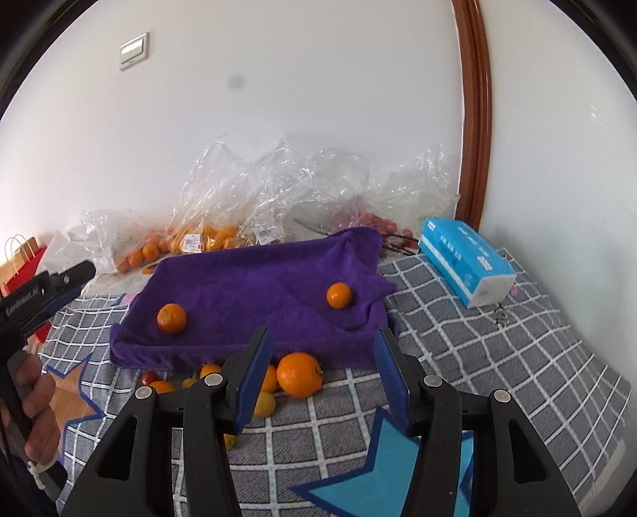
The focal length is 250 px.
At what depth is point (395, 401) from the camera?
7.8 cm

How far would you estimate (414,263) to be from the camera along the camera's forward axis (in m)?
0.37

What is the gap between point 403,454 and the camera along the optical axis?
0.15 m

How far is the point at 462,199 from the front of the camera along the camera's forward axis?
1.780 ft

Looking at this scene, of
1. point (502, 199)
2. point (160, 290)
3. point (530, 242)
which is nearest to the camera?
point (160, 290)

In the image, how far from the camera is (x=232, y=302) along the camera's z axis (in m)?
0.33

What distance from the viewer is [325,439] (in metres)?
0.18

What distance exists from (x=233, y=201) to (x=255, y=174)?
0.07 meters

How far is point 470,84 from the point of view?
0.37 m

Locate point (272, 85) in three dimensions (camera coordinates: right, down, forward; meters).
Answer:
(-0.104, -0.377, 0.385)

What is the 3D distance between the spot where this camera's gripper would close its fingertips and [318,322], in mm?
161

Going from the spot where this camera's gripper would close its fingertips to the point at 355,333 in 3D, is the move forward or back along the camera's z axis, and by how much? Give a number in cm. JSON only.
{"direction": "forward", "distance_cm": 10.4}

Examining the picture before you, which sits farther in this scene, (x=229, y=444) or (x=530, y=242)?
(x=530, y=242)

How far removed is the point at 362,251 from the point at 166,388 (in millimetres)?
337

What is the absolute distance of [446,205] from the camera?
0.49m

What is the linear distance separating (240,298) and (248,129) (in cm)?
34.6

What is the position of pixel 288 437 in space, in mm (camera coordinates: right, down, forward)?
(-30, 146, 178)

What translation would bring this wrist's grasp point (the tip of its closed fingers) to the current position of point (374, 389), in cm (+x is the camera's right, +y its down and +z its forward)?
(4.9, 8.0, 8.7)

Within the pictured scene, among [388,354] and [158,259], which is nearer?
[388,354]

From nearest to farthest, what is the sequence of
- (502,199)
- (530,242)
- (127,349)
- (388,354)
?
(388,354), (127,349), (530,242), (502,199)

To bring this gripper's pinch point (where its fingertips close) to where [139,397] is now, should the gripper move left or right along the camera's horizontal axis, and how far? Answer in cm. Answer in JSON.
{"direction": "left", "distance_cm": 6.2}

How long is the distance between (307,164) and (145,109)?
0.44 m

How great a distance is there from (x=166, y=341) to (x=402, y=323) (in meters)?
0.29

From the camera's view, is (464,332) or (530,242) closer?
(464,332)

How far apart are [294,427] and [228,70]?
1.968 feet

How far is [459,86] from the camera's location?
1.317 ft

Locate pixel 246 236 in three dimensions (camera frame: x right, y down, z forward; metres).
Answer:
(-0.135, -0.061, 0.417)
